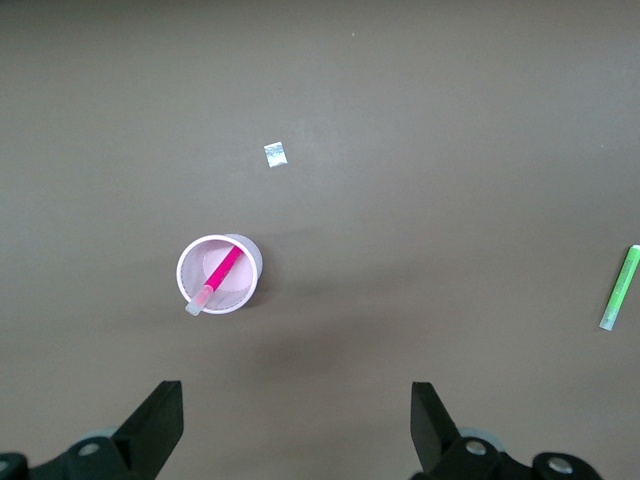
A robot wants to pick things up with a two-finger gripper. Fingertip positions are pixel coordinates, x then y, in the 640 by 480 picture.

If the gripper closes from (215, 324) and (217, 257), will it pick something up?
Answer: Yes

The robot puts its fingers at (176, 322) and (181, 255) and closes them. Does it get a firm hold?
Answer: No

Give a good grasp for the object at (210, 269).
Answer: [[183, 244], [260, 246]]

